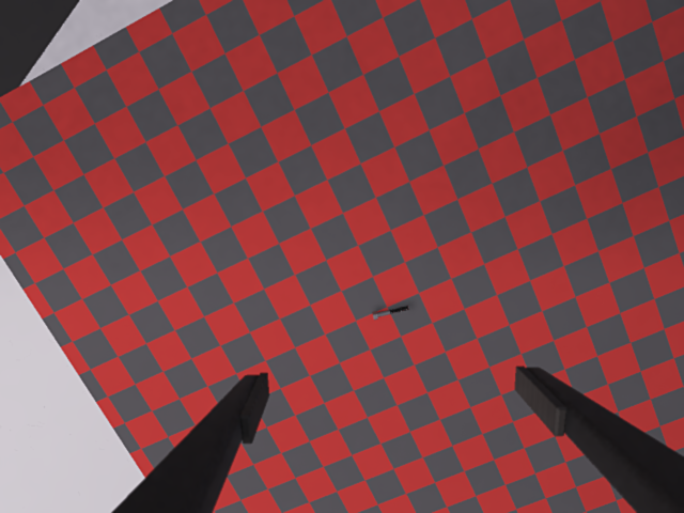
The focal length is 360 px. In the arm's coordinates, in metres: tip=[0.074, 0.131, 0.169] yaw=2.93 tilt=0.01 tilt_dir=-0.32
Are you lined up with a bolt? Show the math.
Bolt: at (388, 312)
Spot straight below the gripper: (369, 286)
Offset right in the image ≈ 0.010 m
Offset up in the image ≈ -0.015 m
Image right, in the arm's axes = (cos(yaw), sin(yaw)) = (cos(2.93), sin(2.93)) = (-0.978, 0.210)
Image up, in the arm's axes = (-sin(yaw), cos(yaw)) = (-0.210, -0.978)
Move = offset right · image right + offset up · image up = 0.010 · (-0.978, 0.210) + (-0.015) · (-0.210, -0.978) = (-0.007, 0.017) m
New position = tip + move = (0.074, 0.131) + (-0.007, 0.017) = (0.067, 0.148) m
Length of the move = √((-0.007)² + 0.017²) = 0.018 m
Lined up (within 0.02 m)? 0.018 < 0.02, so yes
